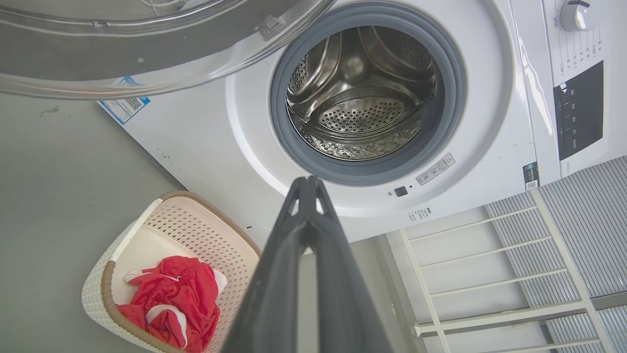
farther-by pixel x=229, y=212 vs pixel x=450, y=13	289 mm
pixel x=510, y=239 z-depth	1567 mm
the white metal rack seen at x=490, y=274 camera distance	1621 mm
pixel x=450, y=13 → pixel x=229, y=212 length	616 mm
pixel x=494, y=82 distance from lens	385 mm
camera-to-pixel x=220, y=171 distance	561 mm
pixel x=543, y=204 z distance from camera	1474 mm
